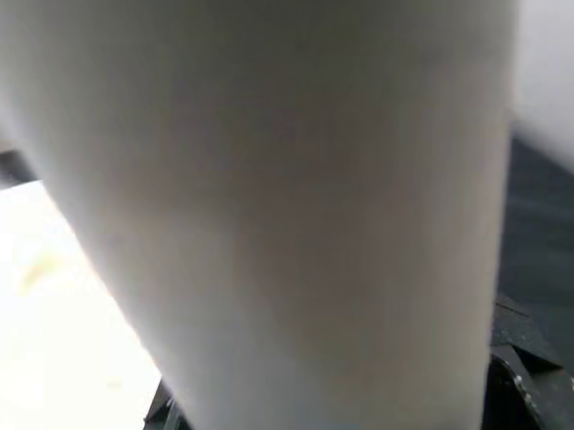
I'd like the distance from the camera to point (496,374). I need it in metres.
0.064 m
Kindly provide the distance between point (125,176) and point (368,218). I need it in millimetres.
30 mm
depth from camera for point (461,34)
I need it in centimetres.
4.5 cm
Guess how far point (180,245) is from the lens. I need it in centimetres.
5.1 cm
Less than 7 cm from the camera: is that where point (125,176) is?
yep
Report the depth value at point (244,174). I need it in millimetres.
46 mm
